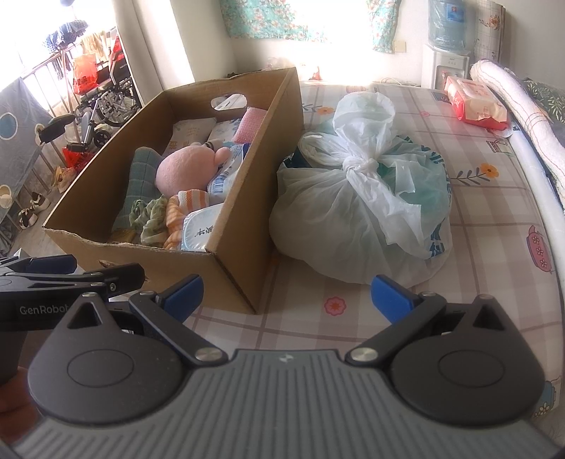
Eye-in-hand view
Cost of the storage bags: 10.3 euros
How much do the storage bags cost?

The storage bags cost 10.3 euros.

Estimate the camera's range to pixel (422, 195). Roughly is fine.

233 mm.

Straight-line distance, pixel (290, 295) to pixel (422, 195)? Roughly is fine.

171 mm.

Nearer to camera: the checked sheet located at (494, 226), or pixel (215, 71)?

The checked sheet located at (494, 226).

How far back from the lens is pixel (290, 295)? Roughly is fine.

275 mm.

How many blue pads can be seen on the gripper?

Two blue pads.

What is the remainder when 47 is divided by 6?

The remainder is 5.

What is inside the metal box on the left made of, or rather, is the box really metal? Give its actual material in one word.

Cardboard

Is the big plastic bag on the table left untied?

No, it's knotted at the top.

